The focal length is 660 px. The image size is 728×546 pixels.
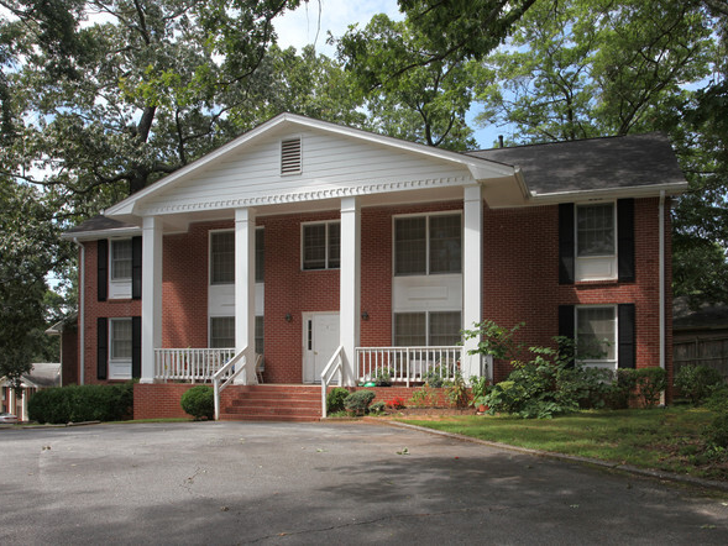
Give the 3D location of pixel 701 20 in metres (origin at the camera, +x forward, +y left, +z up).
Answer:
(17.71, -9.05, 6.78)

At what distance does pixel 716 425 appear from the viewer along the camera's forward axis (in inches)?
344

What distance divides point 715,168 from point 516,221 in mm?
12401

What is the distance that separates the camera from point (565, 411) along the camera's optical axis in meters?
14.1

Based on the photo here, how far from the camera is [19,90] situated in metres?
25.2

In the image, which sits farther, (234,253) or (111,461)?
(234,253)

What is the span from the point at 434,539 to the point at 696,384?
14.1 meters

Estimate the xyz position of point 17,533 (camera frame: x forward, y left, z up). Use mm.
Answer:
(5756, 3003, -2257)

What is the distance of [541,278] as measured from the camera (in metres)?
17.4

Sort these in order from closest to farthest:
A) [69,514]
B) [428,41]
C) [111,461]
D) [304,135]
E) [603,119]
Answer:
[69,514] < [111,461] < [428,41] < [304,135] < [603,119]

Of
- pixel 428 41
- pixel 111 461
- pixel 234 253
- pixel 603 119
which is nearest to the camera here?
pixel 111 461

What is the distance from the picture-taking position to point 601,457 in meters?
8.96

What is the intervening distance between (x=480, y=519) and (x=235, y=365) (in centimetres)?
1239

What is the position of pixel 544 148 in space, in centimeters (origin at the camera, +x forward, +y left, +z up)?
(2099, -573, 394)

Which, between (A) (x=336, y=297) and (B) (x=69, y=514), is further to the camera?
(A) (x=336, y=297)

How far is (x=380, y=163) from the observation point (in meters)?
16.7

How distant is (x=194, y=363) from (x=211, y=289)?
9.63 feet

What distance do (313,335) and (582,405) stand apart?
791 cm

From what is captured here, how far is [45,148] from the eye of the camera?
25589 mm

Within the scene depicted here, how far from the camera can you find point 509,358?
1681 centimetres

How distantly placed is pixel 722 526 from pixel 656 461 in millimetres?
2766

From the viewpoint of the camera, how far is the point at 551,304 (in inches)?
677

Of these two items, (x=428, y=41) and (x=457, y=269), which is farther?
(x=457, y=269)
